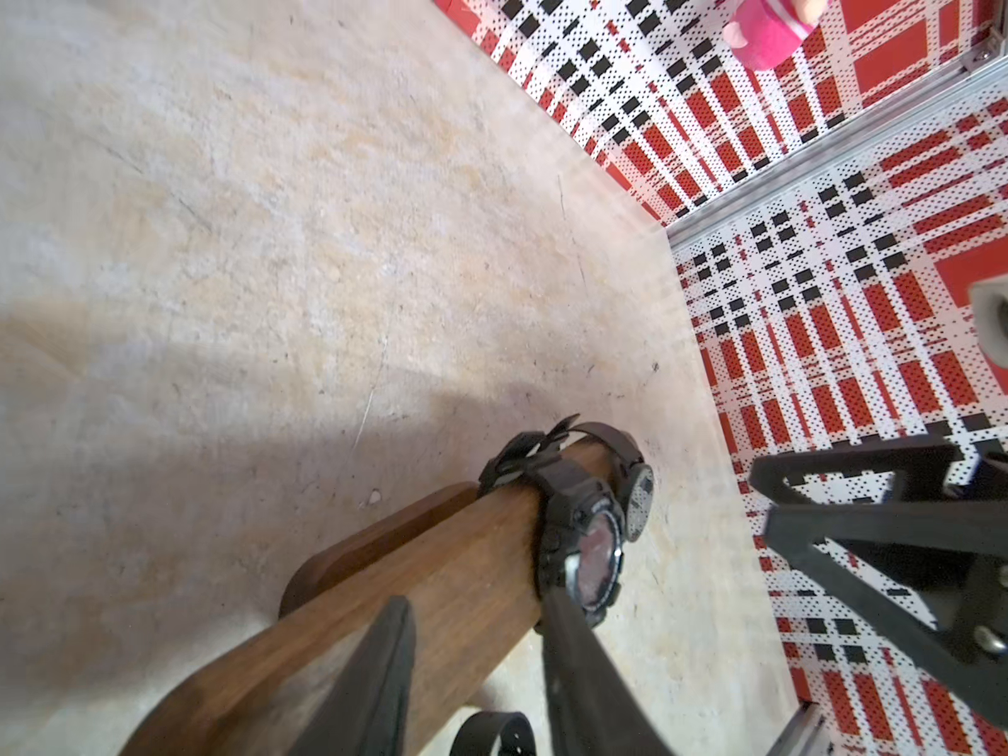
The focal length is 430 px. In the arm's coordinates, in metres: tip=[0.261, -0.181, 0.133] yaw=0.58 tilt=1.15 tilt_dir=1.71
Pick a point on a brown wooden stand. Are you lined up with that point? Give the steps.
Brown wooden stand: pixel (446, 555)
Where the gripper would land if it went straight down: (270, 618)
Gap right in the image ≈ 0.020 m
Gap up in the image ≈ 0.017 m
Image right, in the arm's axes = (cos(yaw), sin(yaw)) = (cos(0.58), sin(0.58)) = (0.836, 0.548)
Image up, in the arm's axes = (-sin(yaw), cos(yaw)) = (-0.548, 0.836)
Move = gap right · image right + gap up · image up = 0.020 · (0.836, 0.548) + 0.017 · (-0.548, 0.836) = (0.007, 0.025) m
Target = tip + move = (0.261, -0.181) + (0.007, 0.025) = (0.268, -0.156) m
Length of the move = √(0.007² + 0.025²) = 0.026 m
Lined up (within 0.02 m)? 0.026 ≥ 0.02, so no
